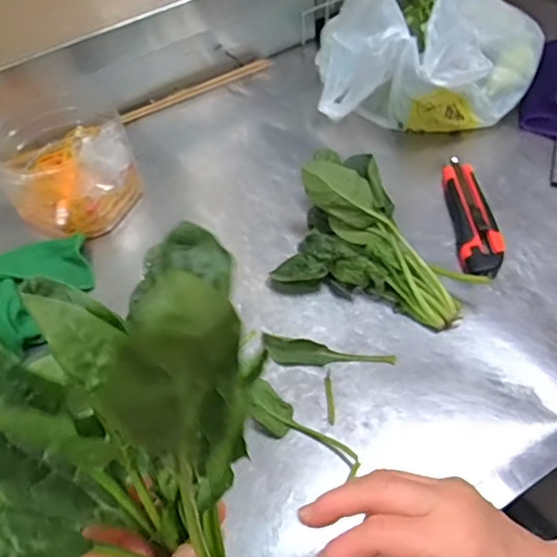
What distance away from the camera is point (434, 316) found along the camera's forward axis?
52.7 centimetres

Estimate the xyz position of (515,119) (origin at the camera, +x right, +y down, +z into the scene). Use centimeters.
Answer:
(28.5, -19.1, 68.4)

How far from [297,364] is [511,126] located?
40.5 centimetres

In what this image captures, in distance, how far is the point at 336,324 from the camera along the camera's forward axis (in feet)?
1.767

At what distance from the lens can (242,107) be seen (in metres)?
0.713

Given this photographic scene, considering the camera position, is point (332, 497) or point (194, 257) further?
point (332, 497)

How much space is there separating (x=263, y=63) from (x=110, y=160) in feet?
1.006

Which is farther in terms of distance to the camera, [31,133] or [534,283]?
[31,133]

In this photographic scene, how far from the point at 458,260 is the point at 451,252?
17mm

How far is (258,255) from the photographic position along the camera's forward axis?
598 mm

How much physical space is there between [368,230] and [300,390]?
0.170m

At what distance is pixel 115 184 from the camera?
606 mm

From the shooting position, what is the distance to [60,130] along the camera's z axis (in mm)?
641

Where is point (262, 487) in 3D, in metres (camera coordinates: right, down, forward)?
(-0.013, 0.165, 0.454)

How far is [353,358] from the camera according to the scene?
20.43 inches

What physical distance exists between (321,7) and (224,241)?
1.298 feet

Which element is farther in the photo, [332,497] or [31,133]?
[31,133]

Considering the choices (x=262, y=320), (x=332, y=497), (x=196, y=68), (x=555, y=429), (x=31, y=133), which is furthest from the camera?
(x=196, y=68)

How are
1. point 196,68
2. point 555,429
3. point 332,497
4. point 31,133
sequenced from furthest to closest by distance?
point 196,68
point 31,133
point 555,429
point 332,497

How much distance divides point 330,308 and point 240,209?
0.162 metres

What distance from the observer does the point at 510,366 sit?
1.657 feet

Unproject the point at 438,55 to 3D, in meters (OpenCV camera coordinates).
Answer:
(0.167, -0.233, 0.592)

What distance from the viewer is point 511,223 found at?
1.998 feet
